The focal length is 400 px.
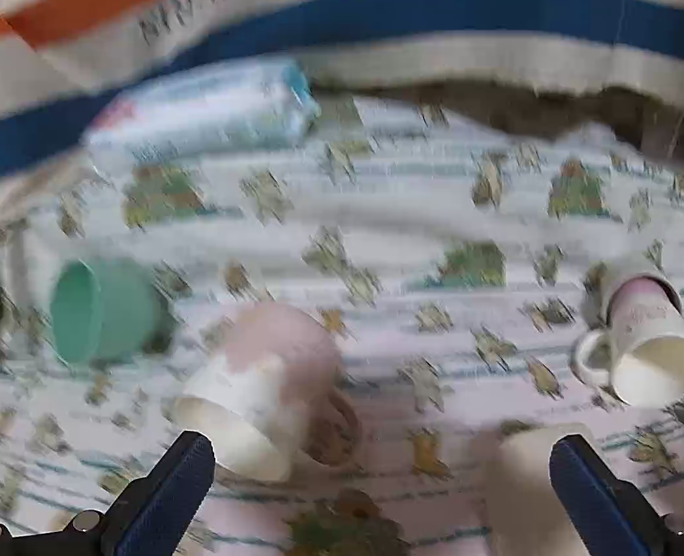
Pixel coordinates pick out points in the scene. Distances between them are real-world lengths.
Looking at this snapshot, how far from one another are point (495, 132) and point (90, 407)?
18.33 inches

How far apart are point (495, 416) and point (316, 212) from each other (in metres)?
0.225

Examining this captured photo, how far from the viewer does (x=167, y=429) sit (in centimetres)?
26.5

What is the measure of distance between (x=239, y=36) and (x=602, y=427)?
475 millimetres

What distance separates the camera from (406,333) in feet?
1.137

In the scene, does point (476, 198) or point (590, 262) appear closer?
point (476, 198)

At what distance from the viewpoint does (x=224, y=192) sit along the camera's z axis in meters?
0.335

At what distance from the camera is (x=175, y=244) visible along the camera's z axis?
1.141ft

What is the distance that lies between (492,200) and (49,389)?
18.14 inches

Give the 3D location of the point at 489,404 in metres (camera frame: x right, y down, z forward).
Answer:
(0.110, 0.094, 0.276)

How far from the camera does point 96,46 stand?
30.3 centimetres

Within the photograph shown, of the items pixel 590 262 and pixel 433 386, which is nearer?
pixel 433 386

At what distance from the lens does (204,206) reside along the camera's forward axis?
0.338 meters

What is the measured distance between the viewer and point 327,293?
39.9 cm

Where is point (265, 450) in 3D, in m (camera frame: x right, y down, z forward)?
(-0.049, 0.106, 0.230)

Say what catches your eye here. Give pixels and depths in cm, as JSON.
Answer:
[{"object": "pink-and-white mug", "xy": [267, 384], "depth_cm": 20.6}]

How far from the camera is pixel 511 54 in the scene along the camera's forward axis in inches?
11.06

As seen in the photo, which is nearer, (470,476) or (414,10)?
(470,476)
